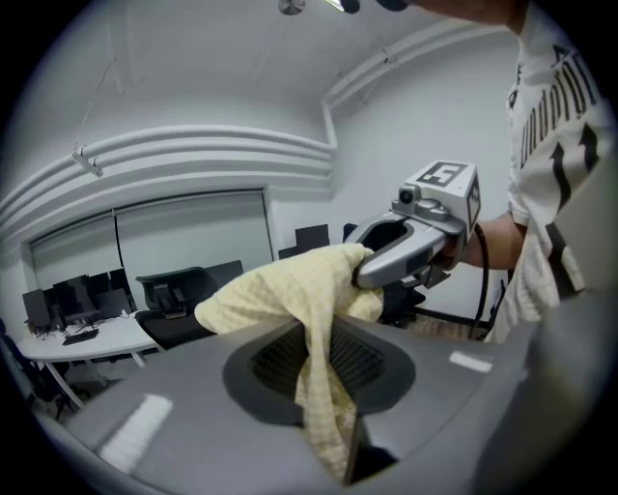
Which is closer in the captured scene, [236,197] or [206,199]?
[206,199]

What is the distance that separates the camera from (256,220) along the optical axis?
167.4 cm

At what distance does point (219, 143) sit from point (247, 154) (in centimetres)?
40.1

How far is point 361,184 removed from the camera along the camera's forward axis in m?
1.711

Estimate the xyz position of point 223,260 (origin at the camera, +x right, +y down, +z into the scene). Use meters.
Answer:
(-0.967, 0.166, 1.480)

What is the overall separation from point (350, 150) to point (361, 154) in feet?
0.647

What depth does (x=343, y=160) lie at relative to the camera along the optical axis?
5.993ft

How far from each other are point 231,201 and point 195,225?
18.40 inches

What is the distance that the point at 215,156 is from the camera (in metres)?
1.101

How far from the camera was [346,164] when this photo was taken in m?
1.808

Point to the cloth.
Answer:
[290, 289]

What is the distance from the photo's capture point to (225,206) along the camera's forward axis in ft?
4.765

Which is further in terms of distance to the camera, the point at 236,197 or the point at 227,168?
the point at 236,197

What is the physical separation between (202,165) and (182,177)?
214 mm

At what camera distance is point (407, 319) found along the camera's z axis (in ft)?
4.509

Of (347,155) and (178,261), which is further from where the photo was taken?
(347,155)

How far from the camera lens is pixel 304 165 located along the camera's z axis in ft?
5.470

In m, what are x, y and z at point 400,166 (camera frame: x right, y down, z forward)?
(0.963, -0.847, 1.306)
